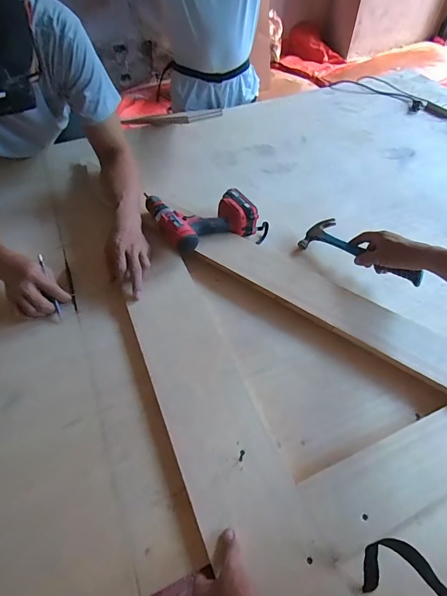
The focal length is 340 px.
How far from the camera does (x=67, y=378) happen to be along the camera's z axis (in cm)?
61.4

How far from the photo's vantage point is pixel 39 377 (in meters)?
0.61

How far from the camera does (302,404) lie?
0.60 meters

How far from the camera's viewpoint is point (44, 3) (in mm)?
677

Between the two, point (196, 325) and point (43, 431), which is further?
point (196, 325)

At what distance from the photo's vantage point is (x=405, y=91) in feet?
4.12

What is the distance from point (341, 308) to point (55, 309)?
0.58 m

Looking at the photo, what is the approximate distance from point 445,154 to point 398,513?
1.03 m

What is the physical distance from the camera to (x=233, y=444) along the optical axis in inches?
21.33

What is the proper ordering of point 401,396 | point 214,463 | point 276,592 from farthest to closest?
1. point 401,396
2. point 214,463
3. point 276,592

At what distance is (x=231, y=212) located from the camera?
2.580 feet

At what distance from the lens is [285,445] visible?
1.798ft

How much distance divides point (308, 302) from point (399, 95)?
3.534 ft

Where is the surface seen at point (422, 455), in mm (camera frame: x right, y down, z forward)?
(319, 253, 539)

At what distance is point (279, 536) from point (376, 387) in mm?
299

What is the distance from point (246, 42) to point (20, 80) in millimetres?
945

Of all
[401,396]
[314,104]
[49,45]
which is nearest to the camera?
[401,396]

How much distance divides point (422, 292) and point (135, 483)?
0.68 m

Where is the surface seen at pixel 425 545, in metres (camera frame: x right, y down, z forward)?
(0.280, 0.342, 0.464)

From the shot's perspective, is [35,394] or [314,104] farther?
[314,104]

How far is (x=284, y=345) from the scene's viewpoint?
664 millimetres

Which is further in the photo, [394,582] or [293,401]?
[293,401]

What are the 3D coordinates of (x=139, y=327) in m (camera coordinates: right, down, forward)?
(-0.167, 0.058, 0.668)
